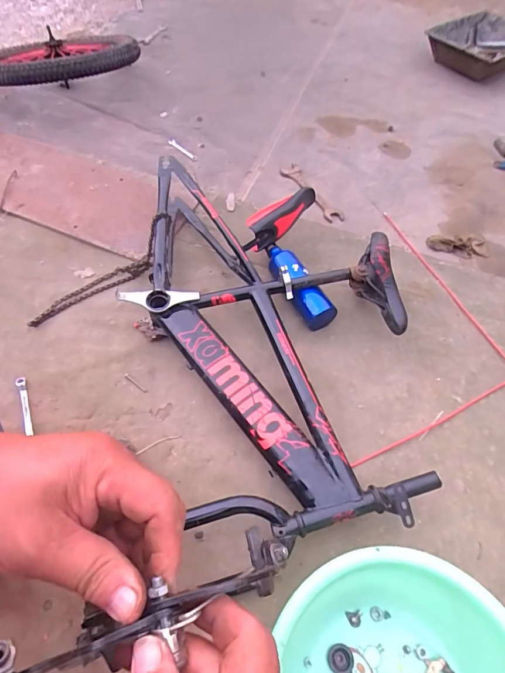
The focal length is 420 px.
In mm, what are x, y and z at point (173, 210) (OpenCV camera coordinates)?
(-191, -307, 1012)

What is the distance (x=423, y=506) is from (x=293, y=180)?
2.739 ft

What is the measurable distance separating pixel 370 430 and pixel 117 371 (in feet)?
1.636

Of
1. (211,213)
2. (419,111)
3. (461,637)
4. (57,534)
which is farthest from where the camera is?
(419,111)

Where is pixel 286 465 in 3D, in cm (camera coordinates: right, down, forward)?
(5.5, 20.9, 67.3)

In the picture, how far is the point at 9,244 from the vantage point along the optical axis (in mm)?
977

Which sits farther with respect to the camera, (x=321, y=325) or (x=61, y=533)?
(x=321, y=325)

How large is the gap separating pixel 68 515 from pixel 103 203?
981 millimetres

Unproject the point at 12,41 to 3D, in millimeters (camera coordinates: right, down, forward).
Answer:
(-865, -1061, 1499)

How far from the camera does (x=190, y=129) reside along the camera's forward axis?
1185 millimetres

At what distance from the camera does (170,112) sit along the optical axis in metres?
1.216

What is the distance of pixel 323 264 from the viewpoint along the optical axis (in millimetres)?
982

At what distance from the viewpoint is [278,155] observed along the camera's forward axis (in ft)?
3.750

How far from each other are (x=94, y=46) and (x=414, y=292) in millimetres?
1142

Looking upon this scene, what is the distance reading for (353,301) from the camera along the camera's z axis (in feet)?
3.082

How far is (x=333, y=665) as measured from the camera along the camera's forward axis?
0.586 meters

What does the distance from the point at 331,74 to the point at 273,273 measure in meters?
0.832

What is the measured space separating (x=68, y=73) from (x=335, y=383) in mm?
1038

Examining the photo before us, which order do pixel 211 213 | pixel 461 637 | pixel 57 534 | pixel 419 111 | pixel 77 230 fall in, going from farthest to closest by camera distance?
pixel 419 111 → pixel 77 230 → pixel 211 213 → pixel 461 637 → pixel 57 534

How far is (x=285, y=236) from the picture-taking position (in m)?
0.991

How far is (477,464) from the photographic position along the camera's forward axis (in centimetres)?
75.9

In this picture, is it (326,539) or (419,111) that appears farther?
(419,111)

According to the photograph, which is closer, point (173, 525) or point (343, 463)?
point (173, 525)
